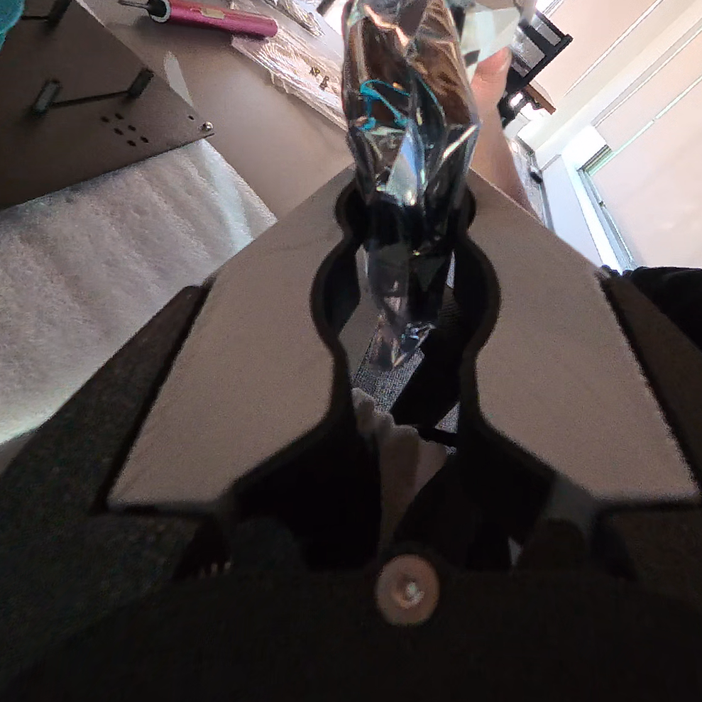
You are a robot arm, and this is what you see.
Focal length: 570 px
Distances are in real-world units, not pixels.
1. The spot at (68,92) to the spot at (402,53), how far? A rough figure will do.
About 0.22 meters.
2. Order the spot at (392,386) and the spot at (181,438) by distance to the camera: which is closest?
The spot at (181,438).
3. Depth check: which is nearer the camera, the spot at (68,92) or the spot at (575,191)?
The spot at (68,92).
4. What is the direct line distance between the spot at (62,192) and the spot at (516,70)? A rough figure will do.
About 2.31 meters.
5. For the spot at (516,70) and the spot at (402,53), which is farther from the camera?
The spot at (516,70).
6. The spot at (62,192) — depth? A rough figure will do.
About 0.23 meters.
